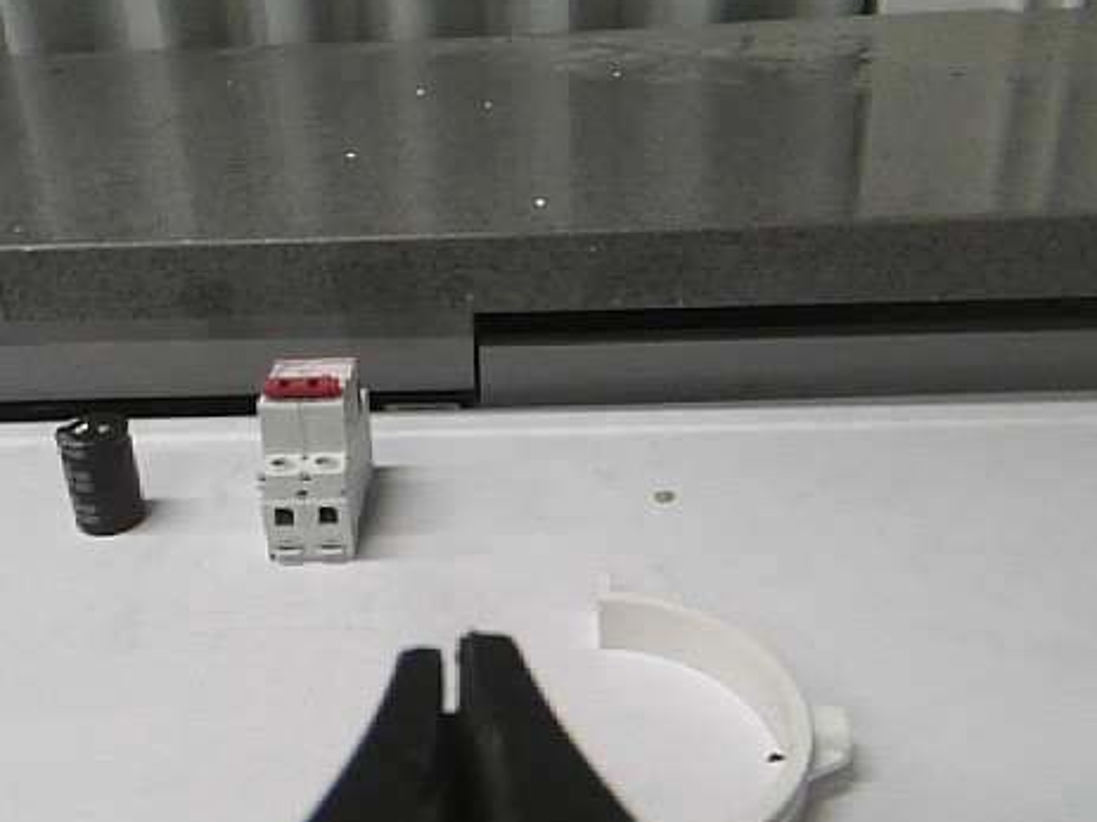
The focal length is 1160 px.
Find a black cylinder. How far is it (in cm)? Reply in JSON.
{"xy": [103, 477], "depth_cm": 49.3}
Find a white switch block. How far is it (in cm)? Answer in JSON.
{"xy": [316, 467], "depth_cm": 46.2}
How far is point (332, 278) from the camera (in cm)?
55.4
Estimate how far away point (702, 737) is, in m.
0.38
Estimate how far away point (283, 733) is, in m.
0.39
